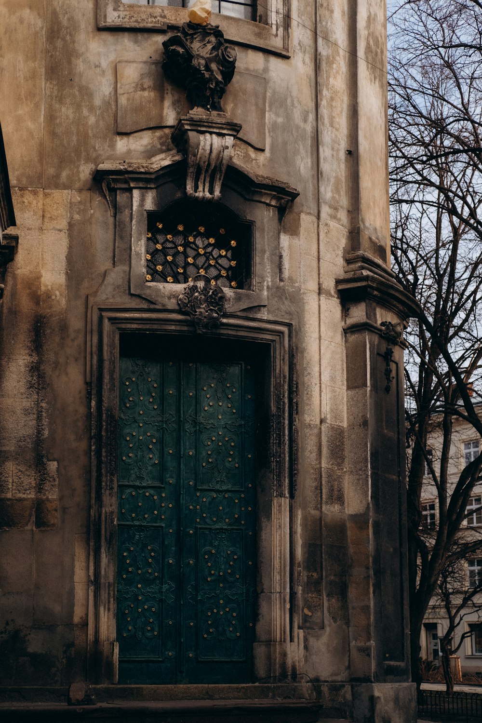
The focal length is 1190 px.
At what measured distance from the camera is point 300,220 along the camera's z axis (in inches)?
546

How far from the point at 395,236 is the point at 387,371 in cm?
941

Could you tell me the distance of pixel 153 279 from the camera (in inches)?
522

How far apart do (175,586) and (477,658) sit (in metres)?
45.6

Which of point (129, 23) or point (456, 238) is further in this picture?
point (456, 238)

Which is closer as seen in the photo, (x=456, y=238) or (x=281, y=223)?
(x=281, y=223)

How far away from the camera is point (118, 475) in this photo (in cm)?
1274

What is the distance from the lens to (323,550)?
13.1 meters

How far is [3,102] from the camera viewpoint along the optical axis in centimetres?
1321

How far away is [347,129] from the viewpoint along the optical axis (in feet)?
48.1

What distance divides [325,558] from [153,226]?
4.15 metres

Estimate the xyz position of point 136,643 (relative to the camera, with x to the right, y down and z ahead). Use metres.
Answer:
(-1.09, 2.94, 12.45)

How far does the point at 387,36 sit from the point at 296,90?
258 cm

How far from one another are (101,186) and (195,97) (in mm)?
1467

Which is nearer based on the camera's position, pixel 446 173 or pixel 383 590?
pixel 383 590

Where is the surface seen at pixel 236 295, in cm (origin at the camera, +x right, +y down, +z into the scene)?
(-5, -72, 1315)

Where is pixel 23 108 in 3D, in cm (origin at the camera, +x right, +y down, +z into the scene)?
(-240, -280, 1321)

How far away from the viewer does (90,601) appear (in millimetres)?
12000

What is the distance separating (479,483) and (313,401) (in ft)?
44.1

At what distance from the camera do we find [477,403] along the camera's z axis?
103ft

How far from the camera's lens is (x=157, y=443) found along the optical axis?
13047 millimetres
